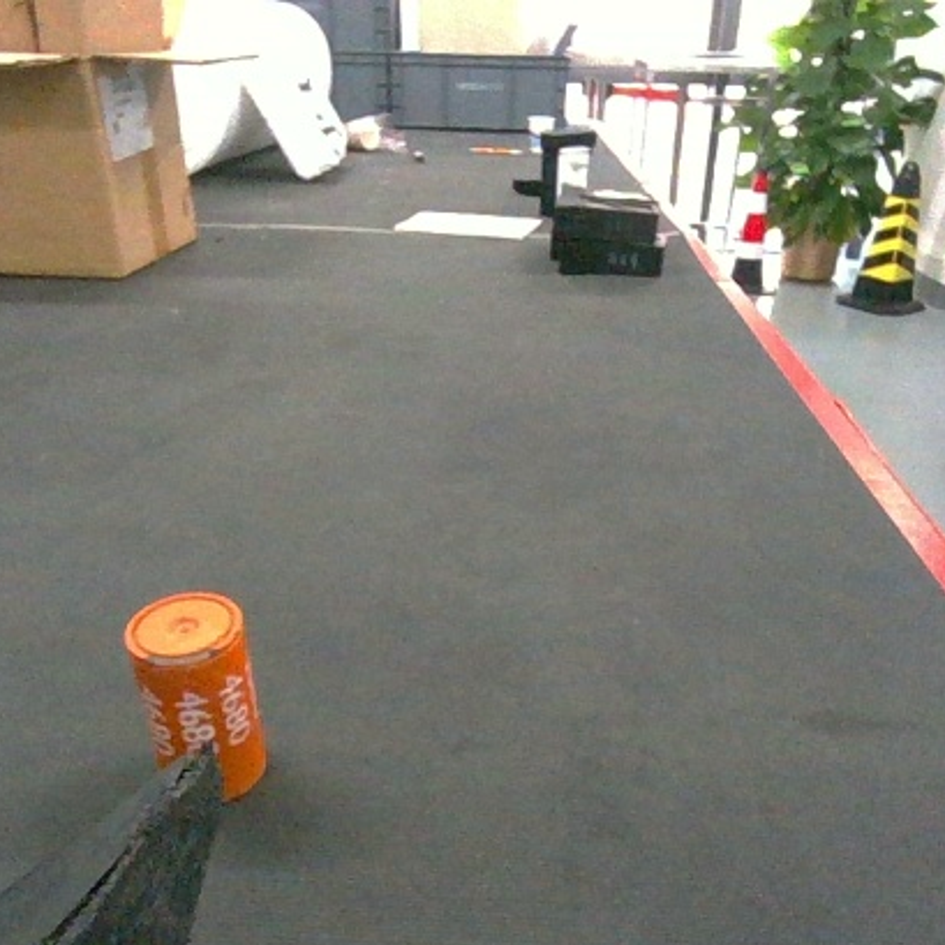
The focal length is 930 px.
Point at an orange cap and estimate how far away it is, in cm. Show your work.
Location: (195, 696)
Edges: (146, 708), (255, 686)
Span in the image = √((255 − 146)² + (708 − 686)²) = 111 px
Actual span ≈ 4.2 cm
Depth = focal length × actual span / span in the image = 930 × 4.2 / 111 = 35.2 cm
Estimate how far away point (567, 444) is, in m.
0.747
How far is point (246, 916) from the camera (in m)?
0.346
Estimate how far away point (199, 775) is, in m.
0.100
